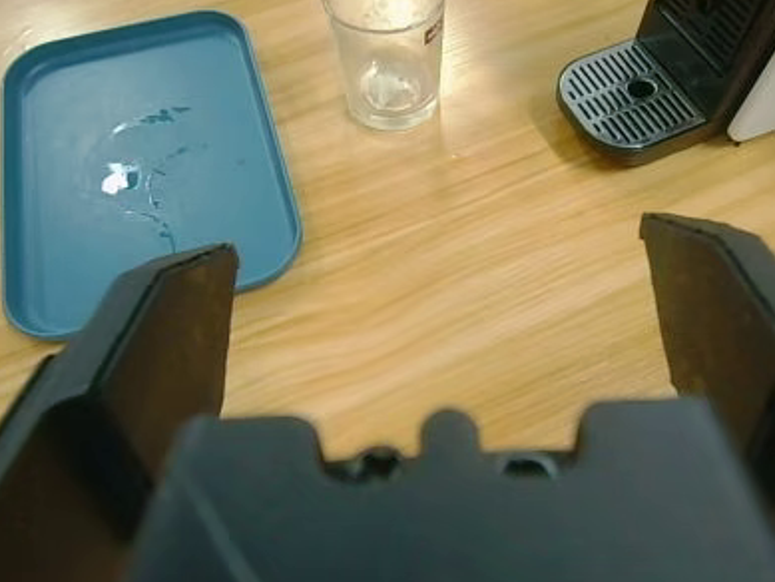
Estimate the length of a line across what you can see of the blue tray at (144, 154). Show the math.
Actual size: about 17.3 cm
Edges: (2, 204), (273, 131)
Apparent size = sqrt((273 - 2)^2 + (204 - 131)^2) = 281 px
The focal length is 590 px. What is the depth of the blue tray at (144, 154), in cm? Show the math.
Depth = focal length * actual size / apparent size = 590 * 17.3 / 281 = 36.3 cm
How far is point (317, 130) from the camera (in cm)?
40.4
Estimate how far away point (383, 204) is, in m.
0.378
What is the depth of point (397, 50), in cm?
34.3
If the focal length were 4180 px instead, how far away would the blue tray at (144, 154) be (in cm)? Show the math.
Depth = focal length * actual size / apparent size = 4180 * 17.3 / 281 = 257.3 cm
